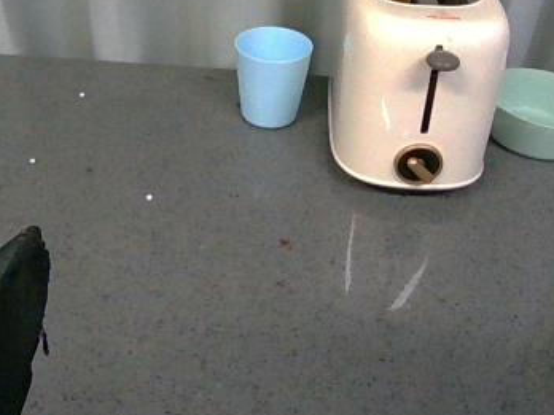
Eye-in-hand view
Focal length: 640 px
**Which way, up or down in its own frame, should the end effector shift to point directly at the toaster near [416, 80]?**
Down

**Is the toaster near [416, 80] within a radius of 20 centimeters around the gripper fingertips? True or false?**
False

